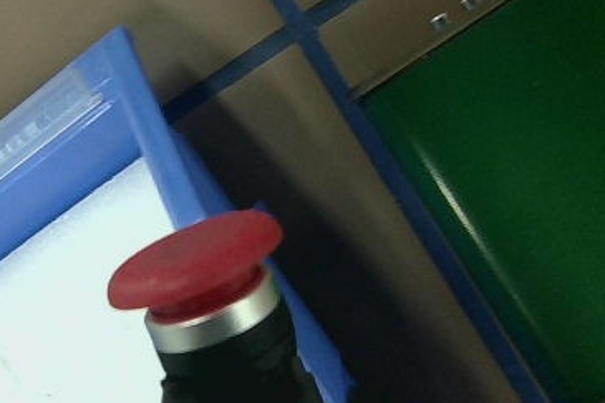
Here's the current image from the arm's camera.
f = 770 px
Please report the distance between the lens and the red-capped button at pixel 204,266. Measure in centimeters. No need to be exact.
About 15 centimeters
